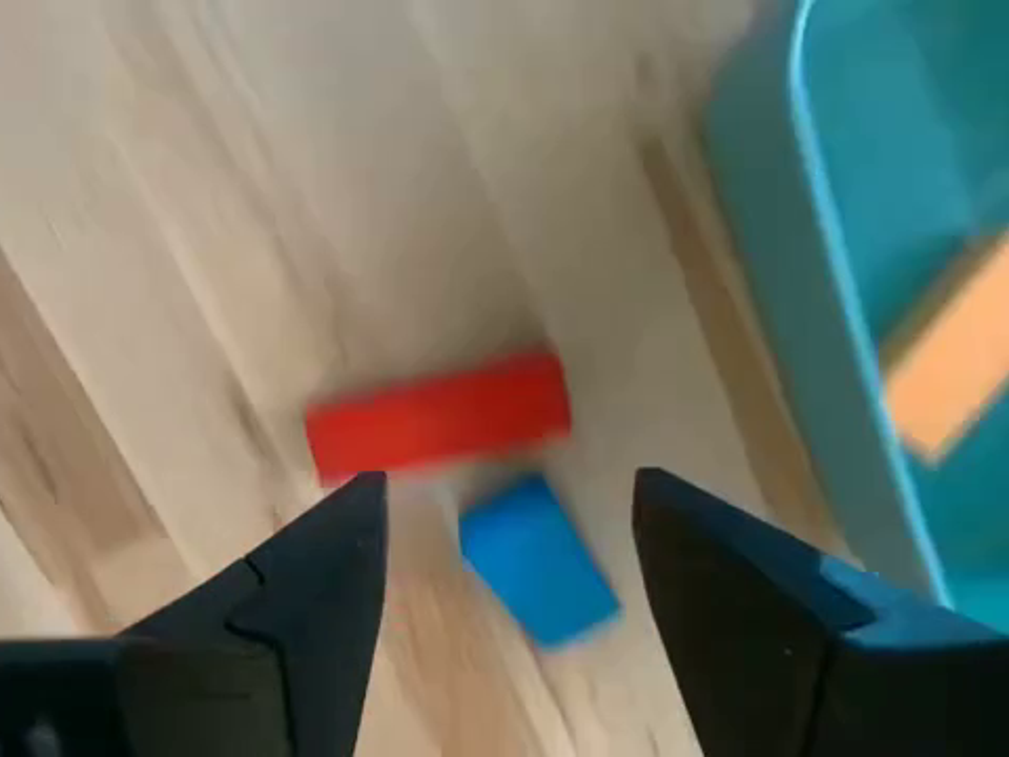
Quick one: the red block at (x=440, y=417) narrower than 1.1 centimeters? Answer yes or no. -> no
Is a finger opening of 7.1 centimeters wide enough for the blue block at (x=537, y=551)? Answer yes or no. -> yes
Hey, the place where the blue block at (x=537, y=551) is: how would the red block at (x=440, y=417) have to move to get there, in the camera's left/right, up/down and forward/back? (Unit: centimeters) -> 2.8 centimeters to the right; 4.0 centimeters down; 0.5 centimeters forward
